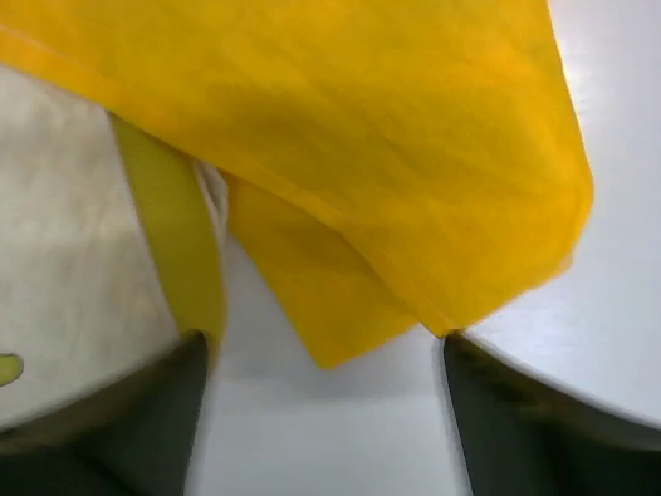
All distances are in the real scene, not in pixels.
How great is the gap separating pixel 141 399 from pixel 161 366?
0.063ft

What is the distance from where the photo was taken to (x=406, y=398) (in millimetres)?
247

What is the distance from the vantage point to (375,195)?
176 mm

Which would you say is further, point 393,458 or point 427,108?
point 393,458

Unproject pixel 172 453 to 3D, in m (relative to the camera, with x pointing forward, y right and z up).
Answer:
(0.104, -0.034, -0.044)

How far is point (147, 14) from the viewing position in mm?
151

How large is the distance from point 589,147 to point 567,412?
17.0 cm

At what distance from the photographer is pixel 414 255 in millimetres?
184

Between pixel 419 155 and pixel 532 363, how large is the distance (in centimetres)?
13.4

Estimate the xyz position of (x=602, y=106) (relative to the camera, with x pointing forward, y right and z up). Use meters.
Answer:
(0.213, 0.118, 0.061)

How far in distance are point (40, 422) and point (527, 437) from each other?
0.08m

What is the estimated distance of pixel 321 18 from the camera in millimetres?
151

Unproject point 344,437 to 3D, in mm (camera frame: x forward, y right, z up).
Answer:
(255, 8, -99)

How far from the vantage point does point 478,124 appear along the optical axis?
0.16m

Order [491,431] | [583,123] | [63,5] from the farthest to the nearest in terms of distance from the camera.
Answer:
[583,123] → [63,5] → [491,431]

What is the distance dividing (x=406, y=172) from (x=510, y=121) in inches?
1.45

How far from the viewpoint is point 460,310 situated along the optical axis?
0.19m

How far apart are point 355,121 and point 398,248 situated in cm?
5.0

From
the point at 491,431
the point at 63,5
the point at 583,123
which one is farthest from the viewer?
the point at 583,123

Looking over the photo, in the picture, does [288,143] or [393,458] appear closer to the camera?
[288,143]

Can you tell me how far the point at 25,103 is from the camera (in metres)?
0.15

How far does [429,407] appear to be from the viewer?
24.8cm

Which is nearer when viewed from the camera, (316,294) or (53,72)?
(53,72)
